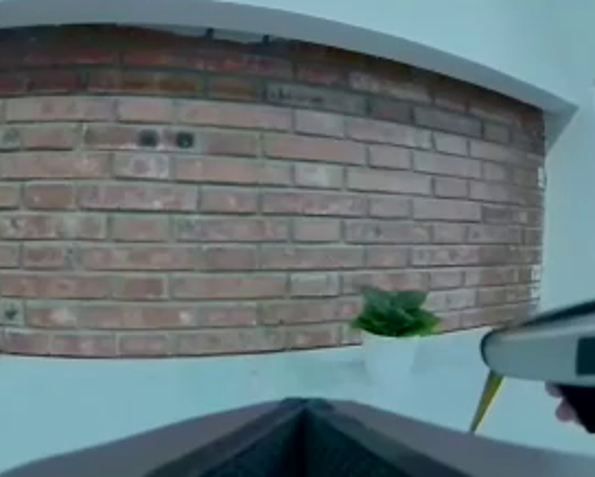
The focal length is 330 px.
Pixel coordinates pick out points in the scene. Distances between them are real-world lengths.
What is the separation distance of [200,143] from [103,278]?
1.078 feet

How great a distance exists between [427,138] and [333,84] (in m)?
0.27

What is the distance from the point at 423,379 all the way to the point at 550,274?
67.9cm

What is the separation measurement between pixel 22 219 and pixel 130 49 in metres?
0.40

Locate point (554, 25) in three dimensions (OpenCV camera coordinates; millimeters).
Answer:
(777, -655, 741)

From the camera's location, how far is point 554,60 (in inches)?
28.96

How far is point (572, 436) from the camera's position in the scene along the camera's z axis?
33.6 cm

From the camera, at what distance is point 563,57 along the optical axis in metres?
0.75

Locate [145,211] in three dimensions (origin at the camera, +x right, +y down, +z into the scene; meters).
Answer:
(-0.296, -0.053, 0.612)

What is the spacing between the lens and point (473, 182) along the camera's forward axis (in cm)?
82.2

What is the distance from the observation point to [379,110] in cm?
73.7

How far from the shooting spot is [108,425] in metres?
0.39

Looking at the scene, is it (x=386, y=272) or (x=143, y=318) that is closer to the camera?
(x=143, y=318)

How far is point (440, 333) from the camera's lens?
80.9 centimetres

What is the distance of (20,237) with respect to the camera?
0.55m

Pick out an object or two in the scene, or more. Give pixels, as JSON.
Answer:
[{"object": "spoon", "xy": [486, 401]}]

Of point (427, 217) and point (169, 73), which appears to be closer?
point (169, 73)

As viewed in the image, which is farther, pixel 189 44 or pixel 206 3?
pixel 189 44
